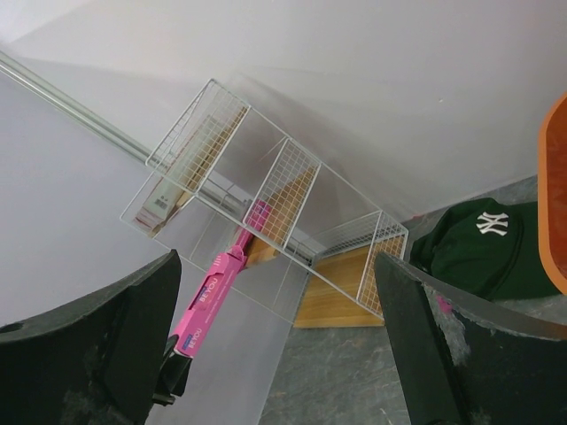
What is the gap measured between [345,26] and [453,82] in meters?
0.168

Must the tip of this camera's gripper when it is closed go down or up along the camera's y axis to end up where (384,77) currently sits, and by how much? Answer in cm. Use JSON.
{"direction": "up", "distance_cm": 22.0}

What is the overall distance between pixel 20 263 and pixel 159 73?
0.470 m

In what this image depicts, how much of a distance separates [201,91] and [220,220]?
0.446 m

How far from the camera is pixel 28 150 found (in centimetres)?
75.9

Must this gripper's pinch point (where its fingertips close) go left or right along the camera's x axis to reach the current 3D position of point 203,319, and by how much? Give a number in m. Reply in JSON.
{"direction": "left", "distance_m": 0.115}

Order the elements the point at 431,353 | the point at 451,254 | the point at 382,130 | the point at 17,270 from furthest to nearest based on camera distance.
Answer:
1. the point at 17,270
2. the point at 382,130
3. the point at 451,254
4. the point at 431,353

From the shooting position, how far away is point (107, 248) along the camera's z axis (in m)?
0.779

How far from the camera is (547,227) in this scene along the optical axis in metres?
0.290

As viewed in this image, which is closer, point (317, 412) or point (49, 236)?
point (317, 412)

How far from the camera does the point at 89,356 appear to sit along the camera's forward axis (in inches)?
3.05

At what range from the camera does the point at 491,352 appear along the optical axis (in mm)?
69

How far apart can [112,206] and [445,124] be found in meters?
0.721

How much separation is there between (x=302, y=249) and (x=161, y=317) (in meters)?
0.865

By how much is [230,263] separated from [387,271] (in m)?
0.428

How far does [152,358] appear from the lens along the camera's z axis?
11.6 cm

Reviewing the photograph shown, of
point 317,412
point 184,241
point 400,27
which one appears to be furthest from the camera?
point 184,241

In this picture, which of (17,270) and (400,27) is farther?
(17,270)

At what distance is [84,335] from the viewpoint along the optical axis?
7.6 cm

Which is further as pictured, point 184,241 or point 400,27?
point 184,241

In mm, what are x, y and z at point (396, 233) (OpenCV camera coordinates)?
(240, 42, 725)

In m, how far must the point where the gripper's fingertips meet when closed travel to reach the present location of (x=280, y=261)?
0.853

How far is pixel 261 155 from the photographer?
738mm

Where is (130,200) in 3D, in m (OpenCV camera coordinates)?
(-0.368, -0.031, 0.840)

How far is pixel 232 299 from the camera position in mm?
888

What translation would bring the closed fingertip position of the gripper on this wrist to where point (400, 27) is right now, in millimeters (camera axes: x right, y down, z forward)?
(156, -261, 294)

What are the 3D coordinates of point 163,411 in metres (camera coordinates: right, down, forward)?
(-0.253, 0.424, 0.733)
